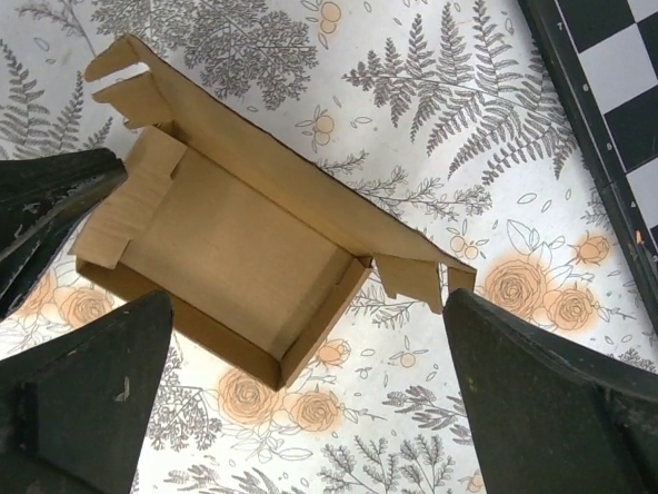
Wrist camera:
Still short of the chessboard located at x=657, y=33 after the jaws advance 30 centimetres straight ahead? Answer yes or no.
No.

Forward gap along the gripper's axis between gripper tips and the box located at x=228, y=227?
Approximately 9.8 centimetres.

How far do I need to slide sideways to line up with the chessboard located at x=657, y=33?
18.8 centimetres right.

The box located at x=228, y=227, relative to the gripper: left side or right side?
Left.

